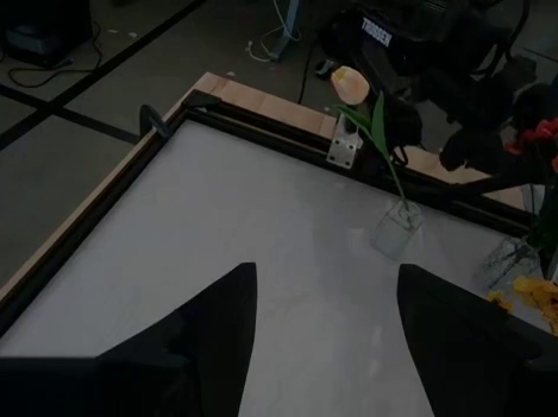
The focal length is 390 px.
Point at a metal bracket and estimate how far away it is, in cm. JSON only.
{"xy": [348, 141], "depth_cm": 76.4}
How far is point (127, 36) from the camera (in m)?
2.47
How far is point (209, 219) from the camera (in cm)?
59.8
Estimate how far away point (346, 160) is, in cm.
73.8
